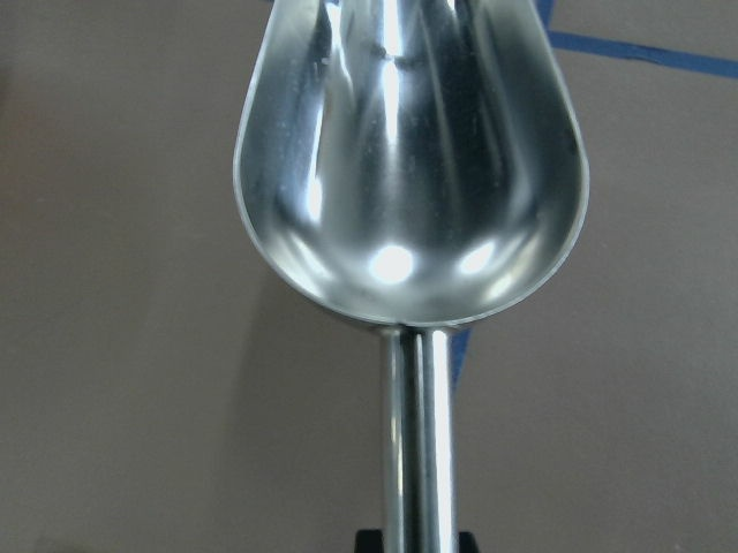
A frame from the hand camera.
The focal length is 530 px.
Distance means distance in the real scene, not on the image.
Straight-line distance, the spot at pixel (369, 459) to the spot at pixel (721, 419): 17 cm.
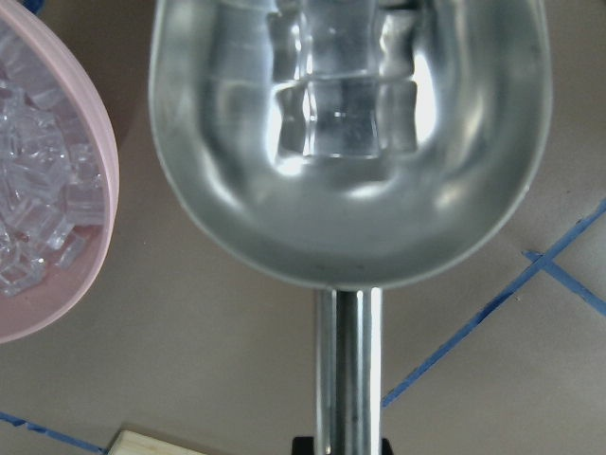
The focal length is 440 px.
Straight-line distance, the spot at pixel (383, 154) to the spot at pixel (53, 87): 17 cm.
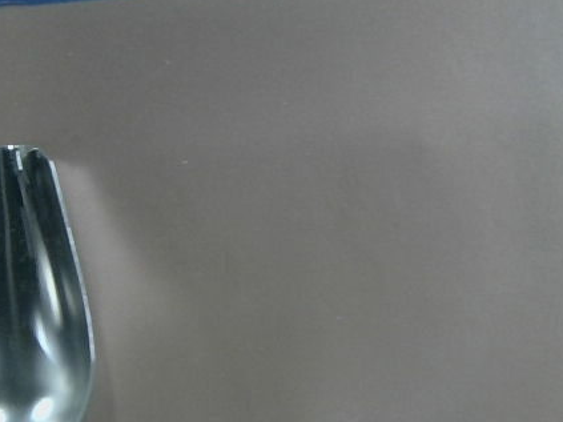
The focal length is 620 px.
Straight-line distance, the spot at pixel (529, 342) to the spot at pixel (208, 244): 16 cm.
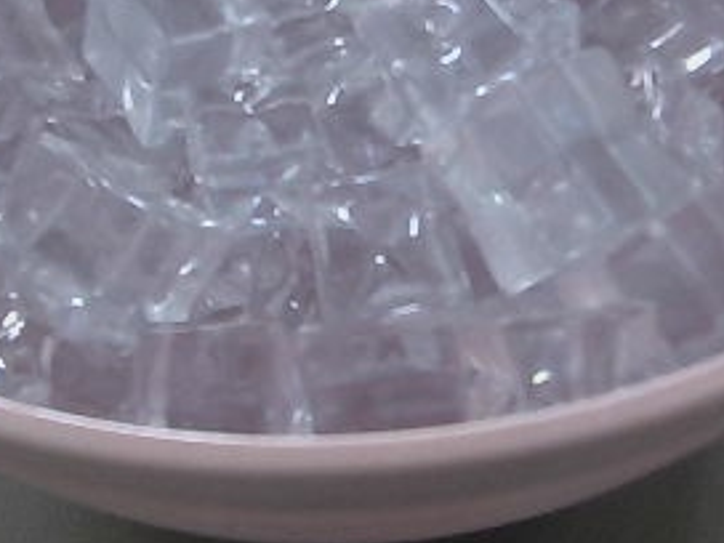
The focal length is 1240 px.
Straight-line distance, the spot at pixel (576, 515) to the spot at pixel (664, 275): 7 cm.
